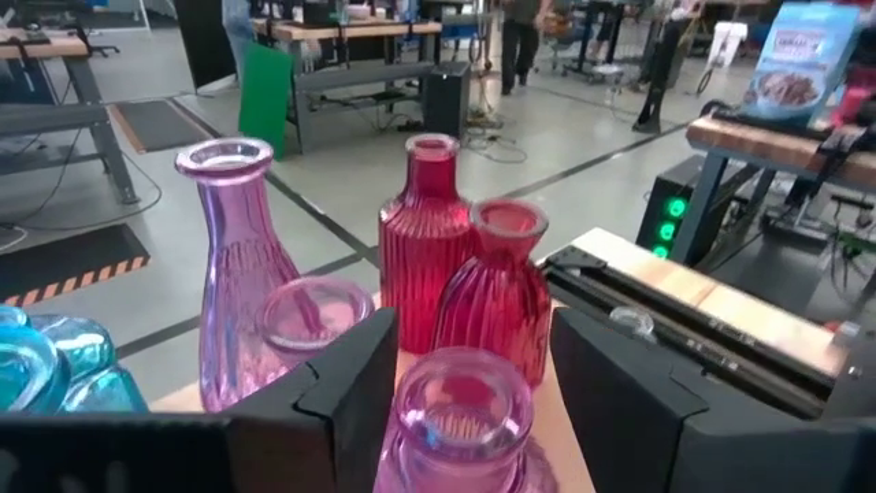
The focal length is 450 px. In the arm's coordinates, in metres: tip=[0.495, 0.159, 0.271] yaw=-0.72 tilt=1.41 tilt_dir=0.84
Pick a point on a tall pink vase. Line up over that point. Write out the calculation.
Tall pink vase: at (226, 163)
Where the gripper would land: (478, 351)
Gap right in the picture ≈ -0.088 m
Gap up in the picture ≈ 0.067 m
Picture right, in the arm's axes = (cos(yaw), sin(yaw)) = (cos(-0.72), sin(-0.72)) = (0.752, -0.659)
Picture up, in the arm's axes = (-sin(yaw), cos(yaw)) = (0.659, 0.752)
Move = gap right × picture right + gap up × picture up = -0.088 × (0.752, -0.659) + 0.067 × (0.659, 0.752) = (-0.022, 0.108) m
New position = tip + move = (0.495, 0.159) + (-0.022, 0.108) = (0.473, 0.267) m
Distance to move = √((-0.022)² + 0.108²) = 0.110 m
Lined up before the move (within 0.02 m)? 0.110 ≥ 0.02, so no
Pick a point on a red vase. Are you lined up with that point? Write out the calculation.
Red vase: at (494, 312)
Where the gripper would land: (478, 351)
Gap right in the picture ≈ 0.019 m
Gap up in the picture ≈ 0.088 m
Picture right, in the arm's axes = (cos(yaw), sin(yaw)) = (cos(-0.72), sin(-0.72)) = (0.752, -0.659)
Picture up, in the arm's axes = (-sin(yaw), cos(yaw)) = (0.659, 0.752)
Move = gap right × picture right + gap up × picture up = 0.019 × (0.752, -0.659) + 0.088 × (0.659, 0.752) = (0.072, 0.054) m
New position = tip + move = (0.495, 0.159) + (0.072, 0.054) = (0.567, 0.213) m
Distance to move = √(0.072² + 0.054²) = 0.090 m
Lined up (within 0.02 m)? 0.090 ≥ 0.02, so no
